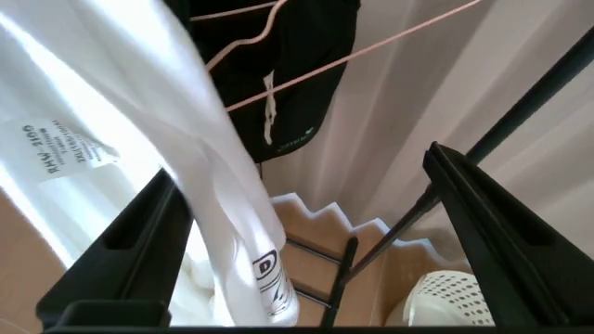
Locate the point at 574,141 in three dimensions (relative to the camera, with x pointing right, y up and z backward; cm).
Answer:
(56.5, 5.5, -61.5)

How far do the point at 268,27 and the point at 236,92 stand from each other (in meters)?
0.096

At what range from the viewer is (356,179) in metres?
1.050

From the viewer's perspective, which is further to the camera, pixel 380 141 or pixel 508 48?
pixel 380 141

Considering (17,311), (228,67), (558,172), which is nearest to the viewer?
(228,67)

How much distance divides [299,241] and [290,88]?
2.709ft

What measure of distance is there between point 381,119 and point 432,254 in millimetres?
751

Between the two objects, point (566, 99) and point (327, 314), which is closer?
point (566, 99)

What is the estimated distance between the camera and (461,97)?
638 mm

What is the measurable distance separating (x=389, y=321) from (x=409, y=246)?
343 millimetres

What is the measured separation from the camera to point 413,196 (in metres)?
1.058

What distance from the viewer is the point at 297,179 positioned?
1209mm

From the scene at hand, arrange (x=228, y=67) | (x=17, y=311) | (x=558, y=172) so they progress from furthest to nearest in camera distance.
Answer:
(x=17, y=311)
(x=558, y=172)
(x=228, y=67)

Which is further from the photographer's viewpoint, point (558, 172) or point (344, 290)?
point (344, 290)

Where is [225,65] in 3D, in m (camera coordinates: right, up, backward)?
(-0.087, 0.125, -0.367)

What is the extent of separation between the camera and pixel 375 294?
3.792ft

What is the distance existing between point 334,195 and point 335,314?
17.16 inches

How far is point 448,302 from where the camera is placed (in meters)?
1.071

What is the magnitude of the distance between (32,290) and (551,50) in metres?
1.591

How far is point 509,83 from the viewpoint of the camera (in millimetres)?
601

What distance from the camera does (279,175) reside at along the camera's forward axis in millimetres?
1161

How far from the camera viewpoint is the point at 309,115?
0.634 m

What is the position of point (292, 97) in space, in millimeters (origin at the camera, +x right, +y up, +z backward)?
(-7, 127, -547)
